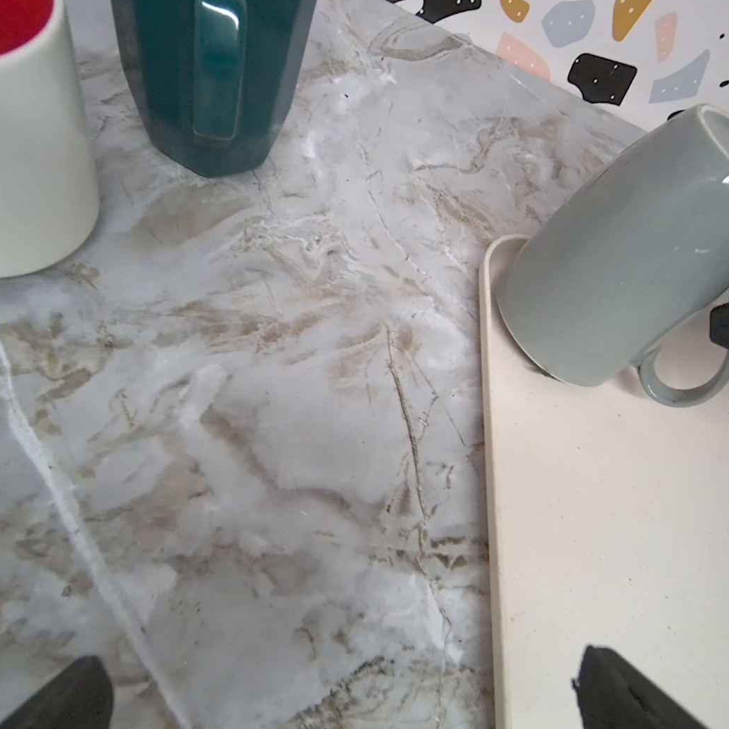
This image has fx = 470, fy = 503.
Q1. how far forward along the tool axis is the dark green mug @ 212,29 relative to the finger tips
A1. 11.5 cm

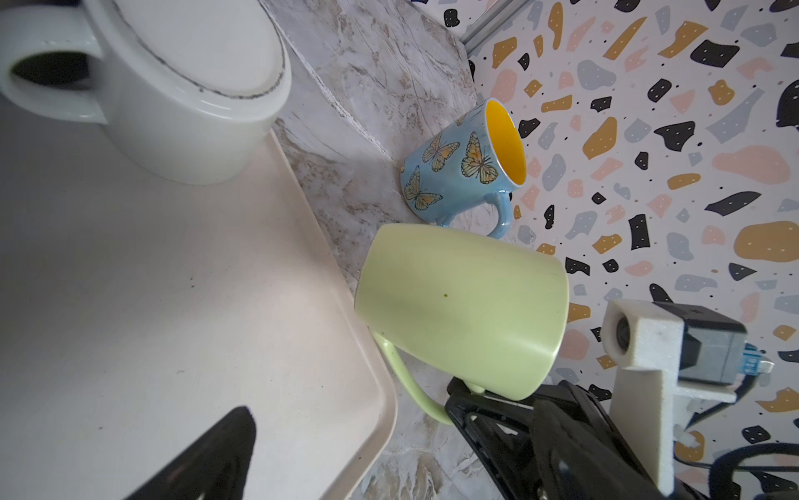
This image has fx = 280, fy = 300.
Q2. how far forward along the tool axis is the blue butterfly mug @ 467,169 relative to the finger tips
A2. 20.5 cm

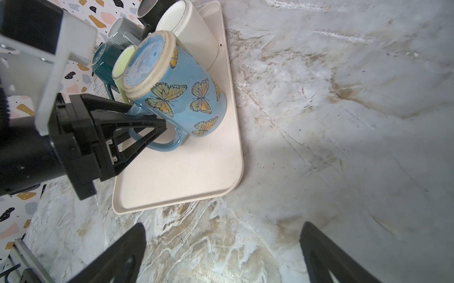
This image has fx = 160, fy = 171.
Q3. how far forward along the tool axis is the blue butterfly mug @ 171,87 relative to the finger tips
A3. 11.1 cm

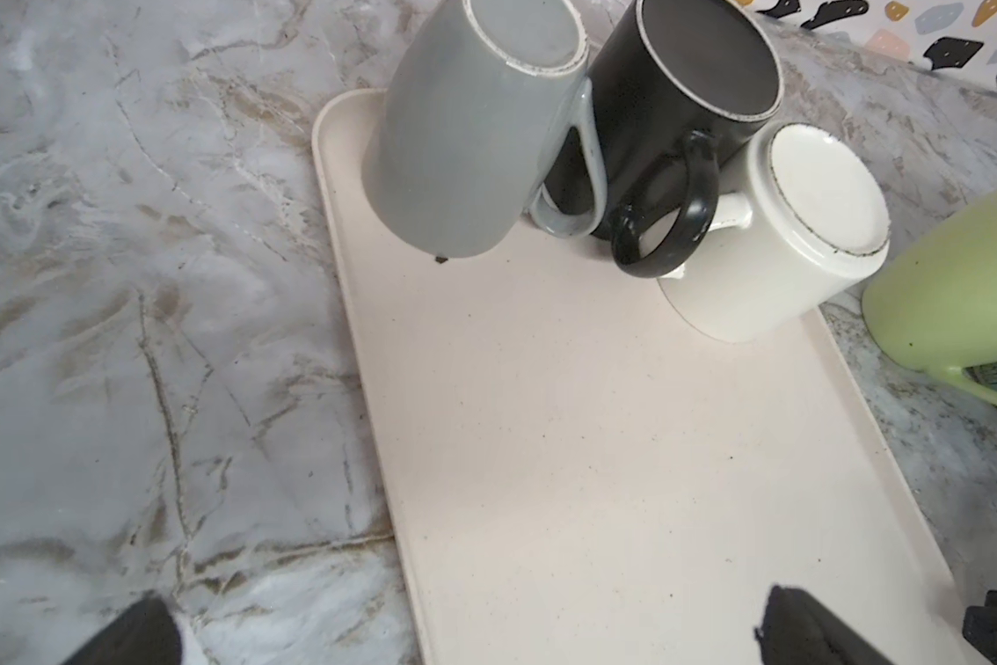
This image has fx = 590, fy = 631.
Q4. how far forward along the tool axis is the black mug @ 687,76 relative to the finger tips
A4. 19.2 cm

